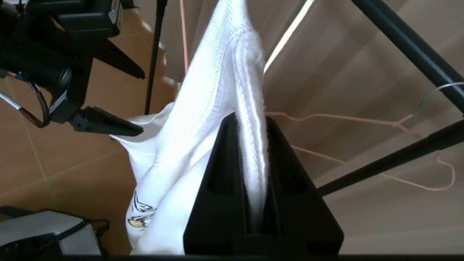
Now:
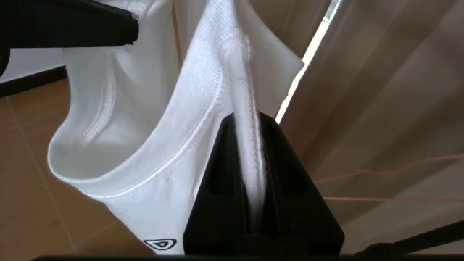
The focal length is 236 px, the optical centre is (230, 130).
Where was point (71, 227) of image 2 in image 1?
[46, 158]
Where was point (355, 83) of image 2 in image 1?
[319, 72]
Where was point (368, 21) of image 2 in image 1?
[336, 20]
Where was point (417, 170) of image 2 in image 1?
[351, 153]
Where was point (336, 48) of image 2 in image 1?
[309, 39]
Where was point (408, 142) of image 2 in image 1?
[349, 129]
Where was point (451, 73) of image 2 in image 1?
[385, 77]
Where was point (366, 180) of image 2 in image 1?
[313, 157]
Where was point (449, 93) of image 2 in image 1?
[382, 93]
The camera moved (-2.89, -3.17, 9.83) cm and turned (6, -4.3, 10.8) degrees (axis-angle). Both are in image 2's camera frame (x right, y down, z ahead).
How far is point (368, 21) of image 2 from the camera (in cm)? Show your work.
In image 1: (336, 20)
Lens distortion: small
Corrected for the turn = (336, 20) rotated by (-6, 4.3, -10.8) degrees = (332, 27)
Shift in x = 332 - 368 = -36 px
Pixels from centre = 332 - 230 = 102 px
Depth = (focal length * move right - pixels from centre * move ahead) / shift = (236 * (-2.89) - 102 * 9.83) / (-36) = (-682.04 - 1002.66) / (-36) = -1684.7 / (-36) = 46.8 cm
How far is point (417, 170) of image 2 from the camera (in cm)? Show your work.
In image 1: (351, 153)
Lens distortion: too large to triangulate
Estimated depth ~ 56.0 cm
